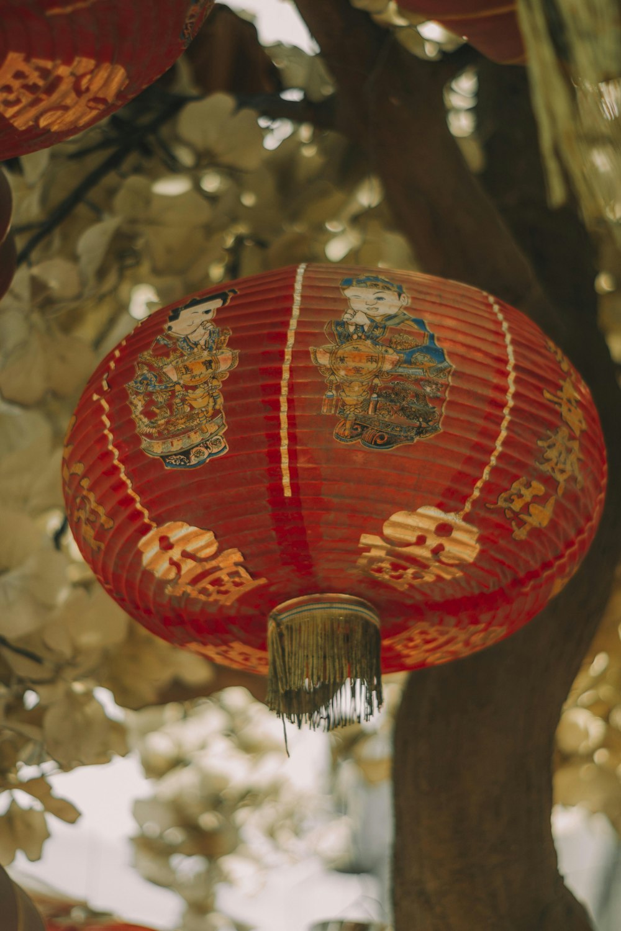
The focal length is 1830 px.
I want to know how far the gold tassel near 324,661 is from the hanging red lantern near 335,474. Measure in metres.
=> roughly 0.15 metres
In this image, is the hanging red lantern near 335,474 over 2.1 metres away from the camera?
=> no
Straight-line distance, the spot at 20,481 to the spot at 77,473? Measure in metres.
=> roughly 0.35 metres
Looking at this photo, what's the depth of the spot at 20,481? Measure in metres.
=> roughly 1.60 metres
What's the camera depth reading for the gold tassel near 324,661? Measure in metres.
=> roughly 1.24 metres
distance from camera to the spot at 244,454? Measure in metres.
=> roughly 1.17 metres
